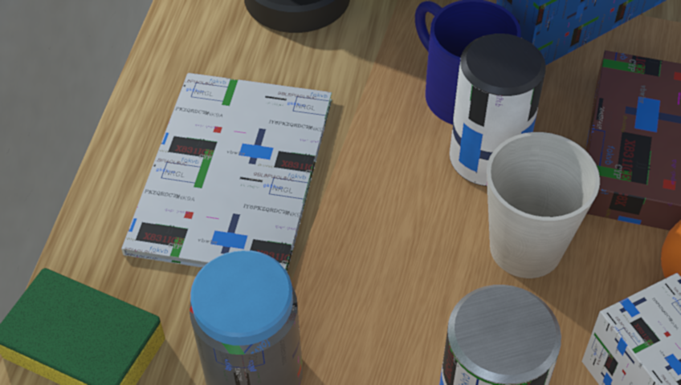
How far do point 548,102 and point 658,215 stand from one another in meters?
0.16

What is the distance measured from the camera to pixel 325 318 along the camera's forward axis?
829mm

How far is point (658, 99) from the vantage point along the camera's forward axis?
0.92 m

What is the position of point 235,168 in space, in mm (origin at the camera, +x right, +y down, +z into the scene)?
(-89, -20, 908)

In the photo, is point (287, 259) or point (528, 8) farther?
point (528, 8)

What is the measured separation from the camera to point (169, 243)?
86.2 centimetres

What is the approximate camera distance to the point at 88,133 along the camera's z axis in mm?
1365

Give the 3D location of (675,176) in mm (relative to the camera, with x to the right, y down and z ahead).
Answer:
(271, -13, 864)

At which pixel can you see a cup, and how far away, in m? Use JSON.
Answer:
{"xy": [538, 190], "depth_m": 0.854}

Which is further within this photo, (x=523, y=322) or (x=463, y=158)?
(x=463, y=158)

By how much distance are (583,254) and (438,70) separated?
0.20 m

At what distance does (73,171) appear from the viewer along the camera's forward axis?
1.33m

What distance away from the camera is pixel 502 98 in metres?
0.81

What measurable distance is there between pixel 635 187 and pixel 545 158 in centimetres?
8.6

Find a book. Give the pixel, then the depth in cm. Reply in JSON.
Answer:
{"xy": [230, 172], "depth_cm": 90.5}

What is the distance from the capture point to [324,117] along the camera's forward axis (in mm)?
942

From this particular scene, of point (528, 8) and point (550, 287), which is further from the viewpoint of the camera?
point (528, 8)

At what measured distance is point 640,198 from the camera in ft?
2.80

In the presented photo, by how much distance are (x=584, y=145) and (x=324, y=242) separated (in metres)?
0.25
